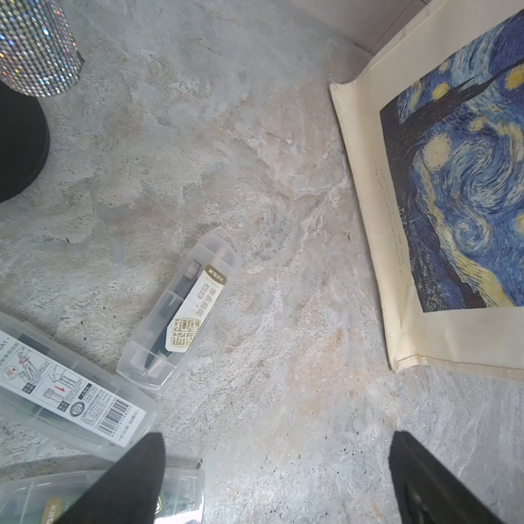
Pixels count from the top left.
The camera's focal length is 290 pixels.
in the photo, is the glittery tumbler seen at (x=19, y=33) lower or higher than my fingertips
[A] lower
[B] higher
B
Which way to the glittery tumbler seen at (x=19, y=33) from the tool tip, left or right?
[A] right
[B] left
B
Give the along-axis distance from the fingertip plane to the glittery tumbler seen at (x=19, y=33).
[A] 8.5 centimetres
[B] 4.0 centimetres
A
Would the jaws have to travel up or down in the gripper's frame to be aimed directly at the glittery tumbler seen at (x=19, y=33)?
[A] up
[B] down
A
